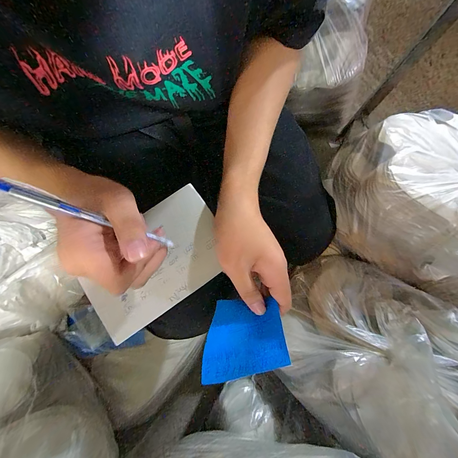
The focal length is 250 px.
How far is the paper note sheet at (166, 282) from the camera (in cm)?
26.2
